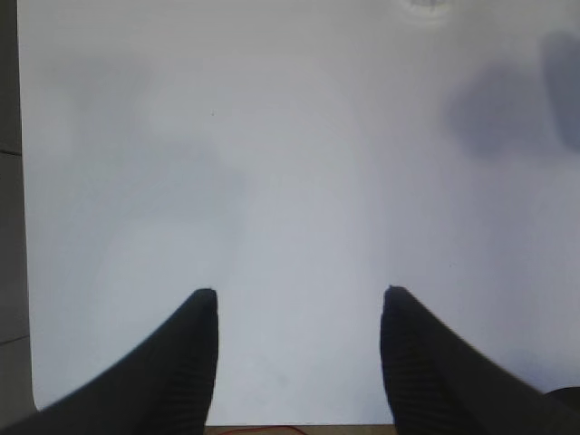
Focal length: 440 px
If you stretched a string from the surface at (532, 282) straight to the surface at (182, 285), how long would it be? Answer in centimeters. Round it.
28
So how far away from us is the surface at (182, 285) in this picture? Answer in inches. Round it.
15
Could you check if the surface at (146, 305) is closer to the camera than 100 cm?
Yes.
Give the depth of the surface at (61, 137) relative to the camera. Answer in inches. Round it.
17
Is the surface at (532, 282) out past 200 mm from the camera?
Yes.
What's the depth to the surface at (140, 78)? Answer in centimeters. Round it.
41
